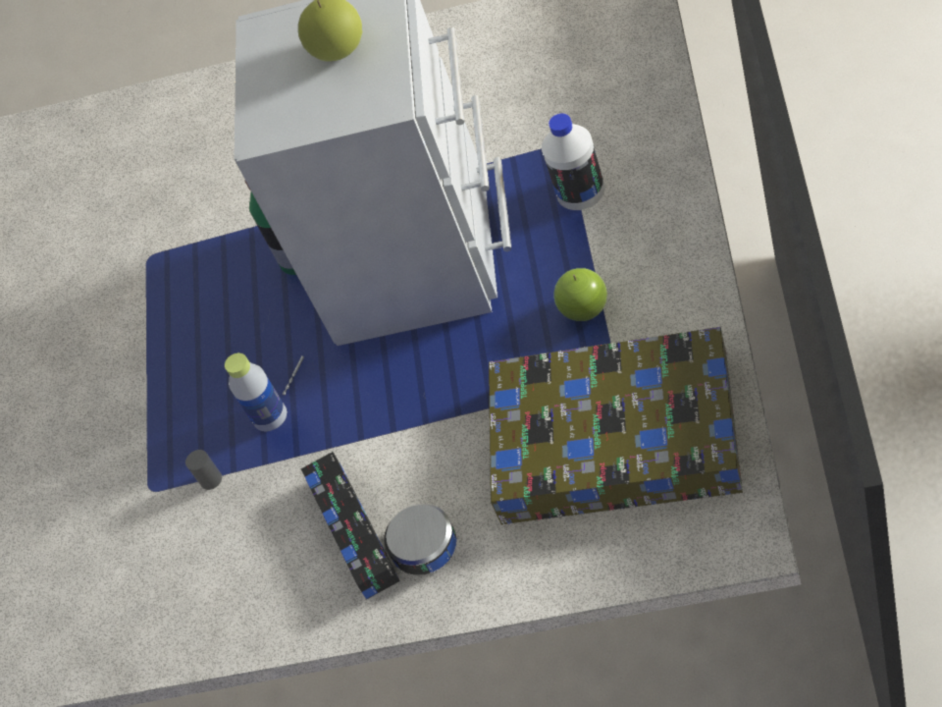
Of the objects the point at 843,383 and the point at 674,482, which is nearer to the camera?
the point at 843,383

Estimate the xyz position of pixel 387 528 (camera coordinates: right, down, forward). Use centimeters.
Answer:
(-10.3, 21.5, 204.0)

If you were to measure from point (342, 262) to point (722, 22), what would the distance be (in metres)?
1.71

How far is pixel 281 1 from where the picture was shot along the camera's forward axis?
397.6 centimetres

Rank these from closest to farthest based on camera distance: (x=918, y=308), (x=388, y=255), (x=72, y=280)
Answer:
1. (x=388, y=255)
2. (x=72, y=280)
3. (x=918, y=308)

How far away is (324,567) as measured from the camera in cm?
207.2

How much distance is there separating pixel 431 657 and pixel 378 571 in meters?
0.91

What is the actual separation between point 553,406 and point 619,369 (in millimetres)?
93

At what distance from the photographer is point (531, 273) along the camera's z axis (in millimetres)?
2258

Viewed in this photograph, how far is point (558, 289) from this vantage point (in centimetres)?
215.8

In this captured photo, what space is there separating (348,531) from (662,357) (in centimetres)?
44.2

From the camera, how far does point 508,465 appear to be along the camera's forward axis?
2.02m

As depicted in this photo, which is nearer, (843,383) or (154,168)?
(843,383)

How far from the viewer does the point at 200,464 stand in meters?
2.15

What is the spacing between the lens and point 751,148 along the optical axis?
10.980 ft

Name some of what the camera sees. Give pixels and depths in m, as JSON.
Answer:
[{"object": "box", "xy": [612, 427], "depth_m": 2.015}]

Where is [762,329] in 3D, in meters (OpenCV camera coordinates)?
(0.541, -0.045, 3.089)

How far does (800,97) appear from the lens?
3.39 m
